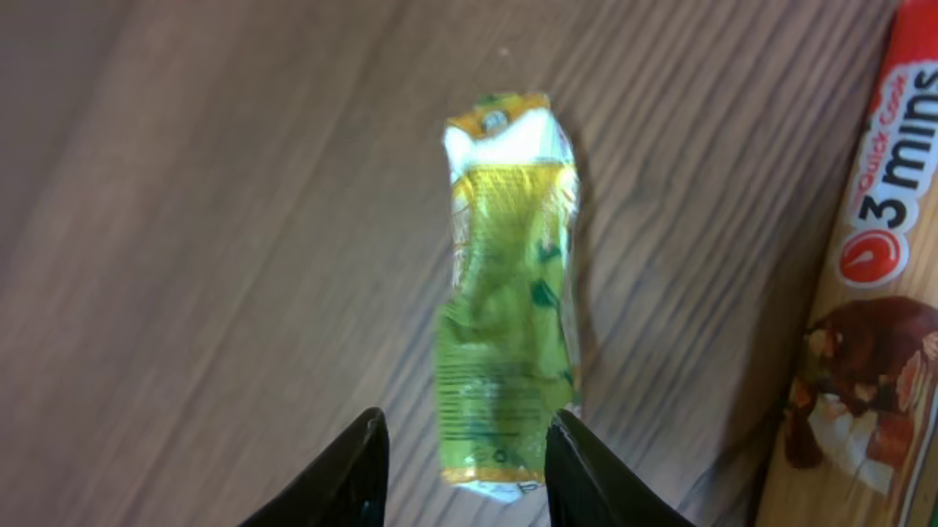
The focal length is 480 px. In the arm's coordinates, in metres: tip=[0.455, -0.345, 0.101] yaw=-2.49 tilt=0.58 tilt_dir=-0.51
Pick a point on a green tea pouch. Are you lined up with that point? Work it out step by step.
Green tea pouch: pixel (506, 324)
Going straight down, the gripper lands at: (512, 387)
Gap right in the picture ~ -0.003 m
Gap up in the picture ~ 0.020 m
Picture right, in the arm's axes = (cos(yaw), sin(yaw)) = (cos(-2.49), sin(-2.49)) = (-0.795, -0.606)
Picture up, in the arm's axes = (-sin(yaw), cos(yaw)) = (0.606, -0.795)
Move = gap right * picture right + gap up * picture up = -0.003 * (-0.795, -0.606) + 0.020 * (0.606, -0.795) = (0.015, -0.014) m
Target = tip + move = (0.455, -0.345) + (0.015, -0.014) = (0.470, -0.359) m
Distance to move = sqrt(0.015**2 + (-0.014)**2) = 0.021 m
Lined up (within 0.02 m)? 0.021 >= 0.02, so no
